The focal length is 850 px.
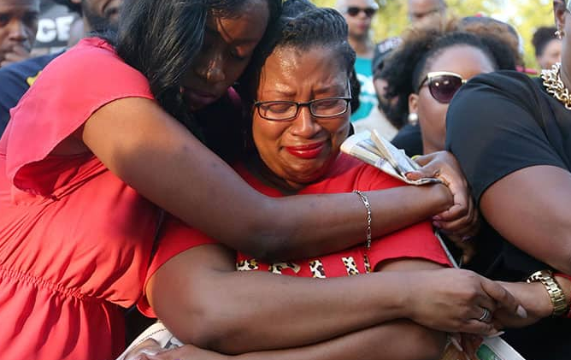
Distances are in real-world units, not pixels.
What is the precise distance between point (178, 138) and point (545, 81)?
127cm

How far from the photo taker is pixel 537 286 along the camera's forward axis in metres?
2.49

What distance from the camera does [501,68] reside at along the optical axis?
4.23 m

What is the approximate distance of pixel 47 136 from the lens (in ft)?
7.92

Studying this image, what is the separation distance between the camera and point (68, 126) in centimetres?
239

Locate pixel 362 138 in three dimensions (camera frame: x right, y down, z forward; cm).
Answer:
(24, -13, 267)

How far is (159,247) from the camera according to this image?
2.62 meters

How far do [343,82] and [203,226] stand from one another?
702 mm

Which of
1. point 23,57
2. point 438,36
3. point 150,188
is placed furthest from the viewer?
point 23,57

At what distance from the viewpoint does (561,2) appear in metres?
2.78

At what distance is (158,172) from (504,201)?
1.01 metres

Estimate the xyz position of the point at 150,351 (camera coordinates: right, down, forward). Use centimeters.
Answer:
(-39, 50, 251)

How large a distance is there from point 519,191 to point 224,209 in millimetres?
861

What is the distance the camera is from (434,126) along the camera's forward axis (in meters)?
4.00

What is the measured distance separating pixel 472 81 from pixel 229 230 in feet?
3.33

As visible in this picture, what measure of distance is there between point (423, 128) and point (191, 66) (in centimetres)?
181

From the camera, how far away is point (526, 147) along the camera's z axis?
2526 mm

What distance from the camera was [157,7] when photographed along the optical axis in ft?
8.16

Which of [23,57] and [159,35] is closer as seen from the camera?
[159,35]

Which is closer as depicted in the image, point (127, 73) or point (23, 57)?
point (127, 73)

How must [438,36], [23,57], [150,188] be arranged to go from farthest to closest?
[23,57] → [438,36] → [150,188]

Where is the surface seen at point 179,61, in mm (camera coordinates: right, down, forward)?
(-300, -336, 2449)
